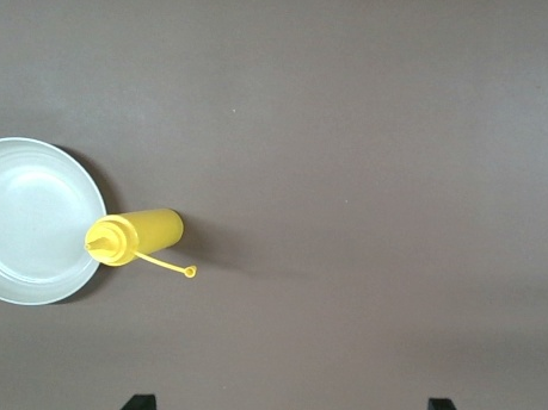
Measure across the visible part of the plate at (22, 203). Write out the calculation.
Real span ≈ 19.8 cm
Opposite edges: (23, 138), (23, 304)
Apparent span = 304 - 138 = 166 px
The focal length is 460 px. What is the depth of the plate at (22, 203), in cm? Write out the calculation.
Distance from the camera = focal length · real span / apparent span = 460 · 19.8 / 166 = 54.9 cm
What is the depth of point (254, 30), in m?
0.528
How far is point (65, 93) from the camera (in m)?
0.541
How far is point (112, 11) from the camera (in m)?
0.527
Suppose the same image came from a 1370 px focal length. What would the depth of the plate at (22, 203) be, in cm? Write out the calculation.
Distance from the camera = focal length · real span / apparent span = 1370 · 19.8 / 166 = 163.4 cm
